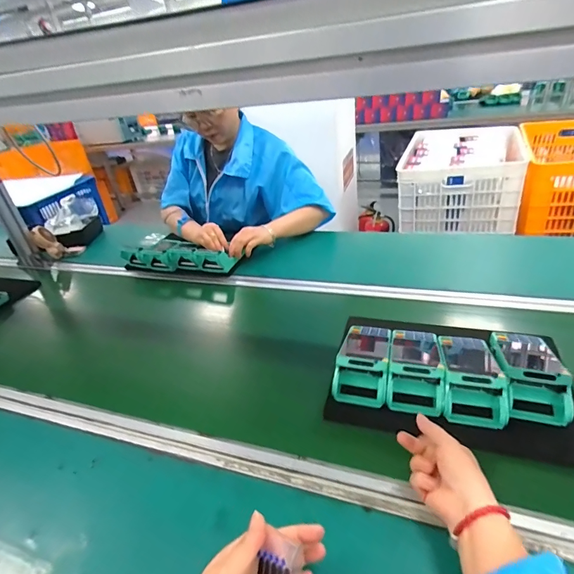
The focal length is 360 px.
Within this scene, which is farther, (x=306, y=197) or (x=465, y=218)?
(x=465, y=218)

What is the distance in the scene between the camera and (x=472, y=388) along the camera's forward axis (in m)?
0.494

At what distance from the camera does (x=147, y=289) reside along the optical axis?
1025 mm

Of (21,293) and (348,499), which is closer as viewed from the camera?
(348,499)

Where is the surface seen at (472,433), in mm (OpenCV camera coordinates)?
(262, 206, 509)

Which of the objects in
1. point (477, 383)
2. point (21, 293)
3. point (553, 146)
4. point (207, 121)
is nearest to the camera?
point (477, 383)

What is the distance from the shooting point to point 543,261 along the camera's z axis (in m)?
1.438

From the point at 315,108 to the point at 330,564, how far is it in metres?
1.561

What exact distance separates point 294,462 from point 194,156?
1016 millimetres

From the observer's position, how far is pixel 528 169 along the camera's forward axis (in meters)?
1.364

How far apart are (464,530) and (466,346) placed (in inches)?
11.91

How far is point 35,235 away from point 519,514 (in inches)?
52.95

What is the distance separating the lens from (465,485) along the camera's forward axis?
35.2cm

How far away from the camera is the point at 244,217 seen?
3.757 ft

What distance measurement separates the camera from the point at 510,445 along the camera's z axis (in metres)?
0.486

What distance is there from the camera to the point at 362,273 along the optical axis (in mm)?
1324

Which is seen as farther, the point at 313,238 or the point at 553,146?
the point at 553,146

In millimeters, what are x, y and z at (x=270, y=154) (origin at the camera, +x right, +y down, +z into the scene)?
(-50, -408, 1109)

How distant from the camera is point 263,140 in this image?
3.704 feet

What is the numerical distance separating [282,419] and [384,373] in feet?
0.852

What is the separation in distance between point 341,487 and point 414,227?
134.2cm

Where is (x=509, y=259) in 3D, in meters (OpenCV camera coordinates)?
(0.908, -0.112, 1.472)

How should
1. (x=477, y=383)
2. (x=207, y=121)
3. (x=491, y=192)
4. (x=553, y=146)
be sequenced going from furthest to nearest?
(x=553, y=146) > (x=491, y=192) > (x=207, y=121) > (x=477, y=383)
